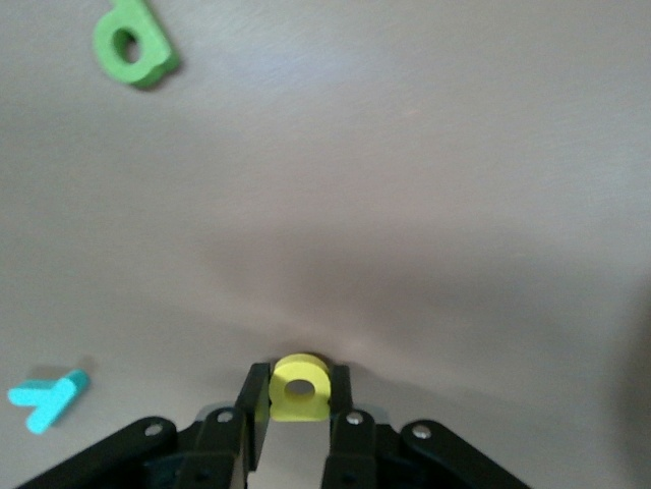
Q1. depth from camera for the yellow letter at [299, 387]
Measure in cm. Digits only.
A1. 16

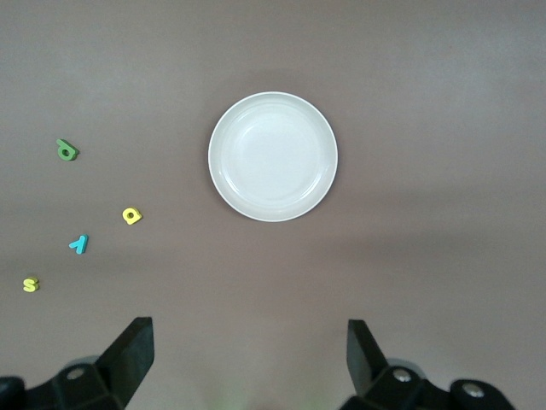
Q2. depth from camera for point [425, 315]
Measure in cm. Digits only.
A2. 60

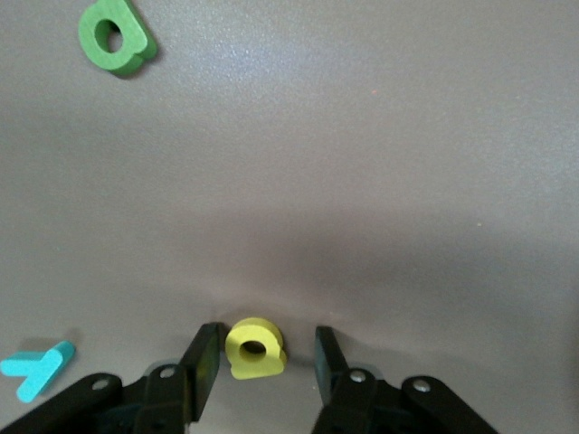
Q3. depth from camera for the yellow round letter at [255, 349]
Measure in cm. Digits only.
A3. 16

